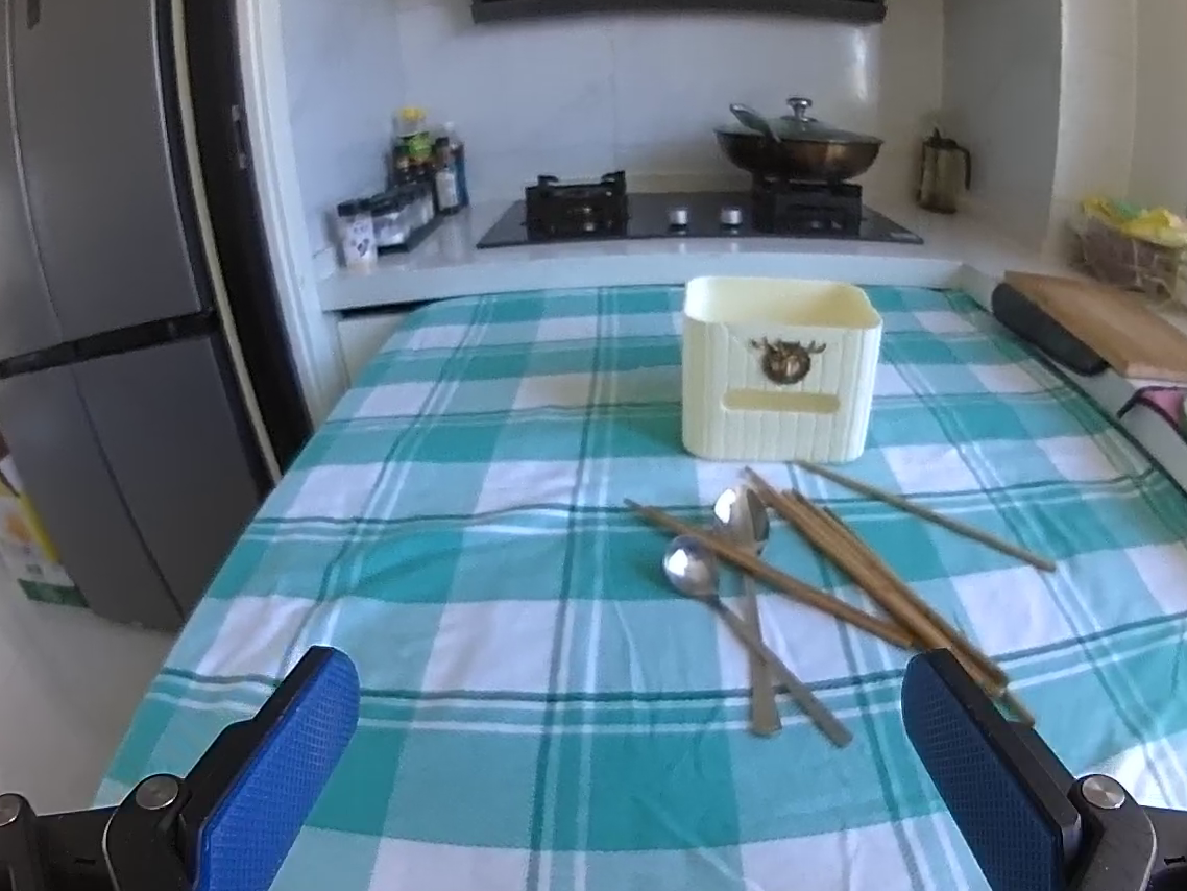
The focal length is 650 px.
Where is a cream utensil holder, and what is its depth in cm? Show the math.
Location: (776, 355)
Endpoints: (683, 368), (876, 372)
Span in pixels = √((876 - 683)² + (372 - 368)²) = 193 px
Real span ≈ 15.7 cm
Distance = focal length · real span / span in pixels = 650 · 15.7 / 193 = 52.9 cm
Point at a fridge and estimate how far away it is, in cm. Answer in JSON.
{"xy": [103, 308], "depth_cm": 84.7}
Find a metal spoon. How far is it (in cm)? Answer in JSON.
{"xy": [688, 562], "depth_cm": 41.7}
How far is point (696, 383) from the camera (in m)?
0.52
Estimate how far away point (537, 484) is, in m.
0.53
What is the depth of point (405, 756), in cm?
31.3
